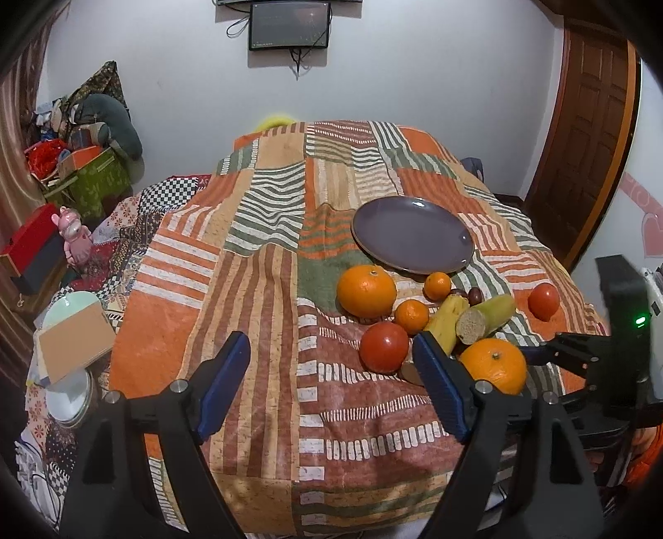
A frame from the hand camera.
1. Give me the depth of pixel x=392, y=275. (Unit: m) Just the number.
0.315
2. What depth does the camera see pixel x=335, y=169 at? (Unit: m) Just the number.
0.541
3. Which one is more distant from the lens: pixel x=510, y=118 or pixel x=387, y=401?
pixel x=510, y=118
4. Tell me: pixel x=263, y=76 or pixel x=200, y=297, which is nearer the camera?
pixel x=200, y=297
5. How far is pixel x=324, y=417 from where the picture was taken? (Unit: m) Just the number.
0.181
